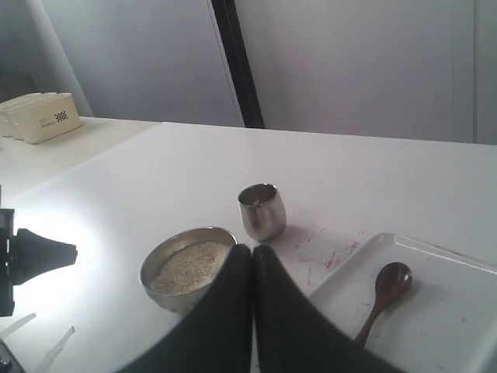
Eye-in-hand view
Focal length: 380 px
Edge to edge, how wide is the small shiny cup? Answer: ~7.4 cm
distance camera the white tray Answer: ~42.5 cm
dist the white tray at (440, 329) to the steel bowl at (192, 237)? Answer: ~34.7 cm
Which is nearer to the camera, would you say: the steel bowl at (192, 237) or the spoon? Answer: the spoon
